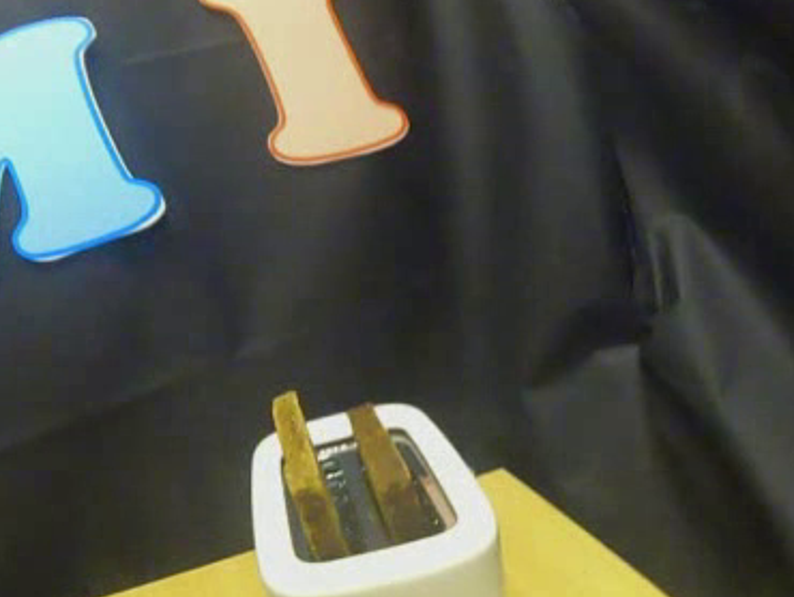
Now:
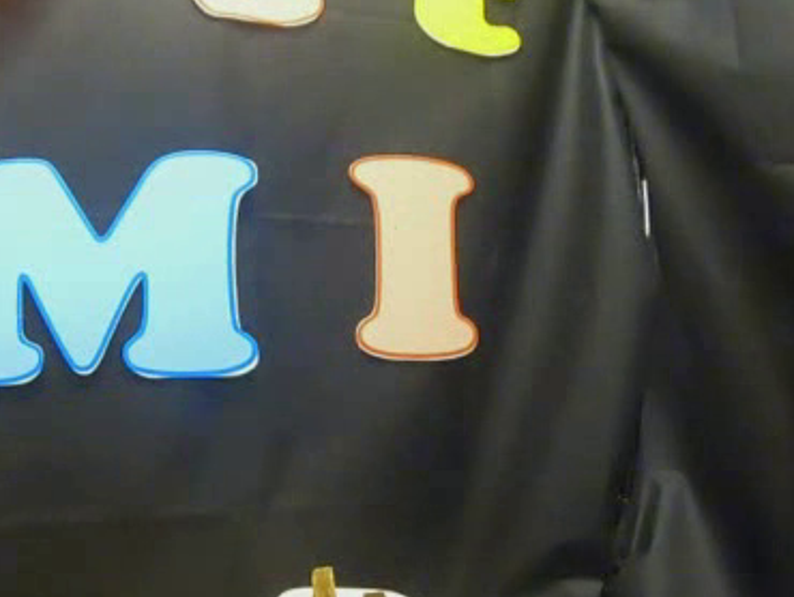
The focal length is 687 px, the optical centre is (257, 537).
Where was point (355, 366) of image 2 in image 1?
[279, 181]
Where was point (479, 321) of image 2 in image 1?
[403, 103]
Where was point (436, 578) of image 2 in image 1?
[450, 385]
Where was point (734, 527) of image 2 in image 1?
[762, 266]
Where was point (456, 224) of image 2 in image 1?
[338, 18]
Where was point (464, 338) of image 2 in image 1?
[393, 123]
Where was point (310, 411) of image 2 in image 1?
[244, 242]
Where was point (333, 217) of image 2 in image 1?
[197, 44]
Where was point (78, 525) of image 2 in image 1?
[37, 442]
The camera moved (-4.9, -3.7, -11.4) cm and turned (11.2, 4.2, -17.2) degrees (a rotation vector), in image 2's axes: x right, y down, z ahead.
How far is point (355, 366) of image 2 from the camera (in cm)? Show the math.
Match in image 1: (279, 181)
Lens distortion: too large to triangulate
Depth by eye: about 87.0 cm
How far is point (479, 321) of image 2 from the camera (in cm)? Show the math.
Match in image 1: (403, 103)
Lens distortion: too large to triangulate
Depth by eye: about 88.1 cm
